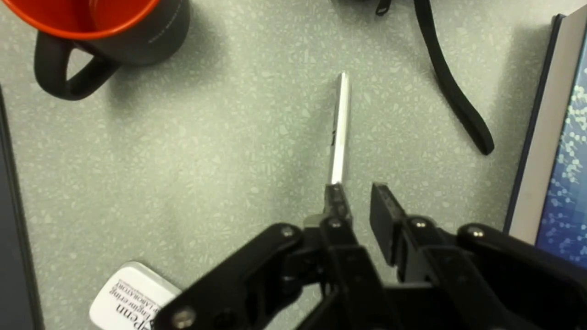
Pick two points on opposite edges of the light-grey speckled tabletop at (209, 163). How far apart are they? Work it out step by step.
True size ≈ 37.9 cm
Opposite edges: (16, 166), (517, 160)
Apparent size = sqrt((517 - 16)^2 + (166 - 160)^2) = 501 px
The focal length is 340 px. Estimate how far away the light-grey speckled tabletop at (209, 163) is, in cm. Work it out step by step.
Distance = focal length * true size / apparent size = 340 * 37.9 / 501 = 25.7 cm
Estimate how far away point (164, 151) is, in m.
0.25
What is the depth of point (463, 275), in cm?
9.1
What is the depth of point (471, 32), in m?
0.27
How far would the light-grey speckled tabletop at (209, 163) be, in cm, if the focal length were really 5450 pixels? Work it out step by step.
Distance = focal length * true size / apparent size = 5450 * 37.9 / 501 = 412.3 cm
